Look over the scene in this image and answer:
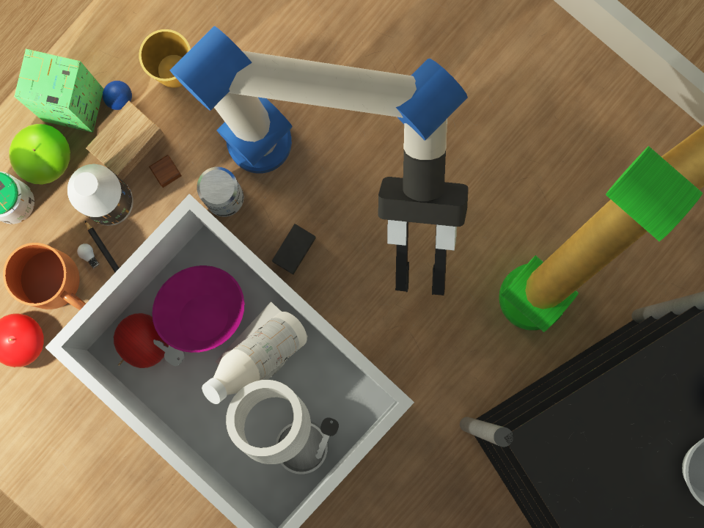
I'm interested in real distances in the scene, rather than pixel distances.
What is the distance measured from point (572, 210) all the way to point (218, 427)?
56.5cm

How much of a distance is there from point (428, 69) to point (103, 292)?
487 millimetres

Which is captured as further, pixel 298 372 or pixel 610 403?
pixel 298 372

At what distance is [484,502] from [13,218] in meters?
0.737

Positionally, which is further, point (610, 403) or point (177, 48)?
point (177, 48)

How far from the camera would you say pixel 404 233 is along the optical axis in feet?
7.375

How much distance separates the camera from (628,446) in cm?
182.8

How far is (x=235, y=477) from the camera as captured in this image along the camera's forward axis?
7.893 ft

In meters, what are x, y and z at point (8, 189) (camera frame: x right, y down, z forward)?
(-0.445, -0.096, 2.311)

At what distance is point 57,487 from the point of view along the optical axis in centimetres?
240.8

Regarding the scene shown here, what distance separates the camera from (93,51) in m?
2.448

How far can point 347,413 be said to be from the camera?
2412 mm

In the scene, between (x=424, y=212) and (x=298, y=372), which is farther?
(x=298, y=372)

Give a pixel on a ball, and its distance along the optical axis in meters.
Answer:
(116, 94), 2.404 meters

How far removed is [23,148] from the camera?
7.763ft

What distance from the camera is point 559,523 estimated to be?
5.981ft

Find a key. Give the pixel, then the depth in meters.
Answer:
(327, 432), 2.330 meters

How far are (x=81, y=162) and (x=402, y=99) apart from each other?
548mm

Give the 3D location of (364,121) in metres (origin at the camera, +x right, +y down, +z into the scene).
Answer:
(0.017, -0.195, 2.442)
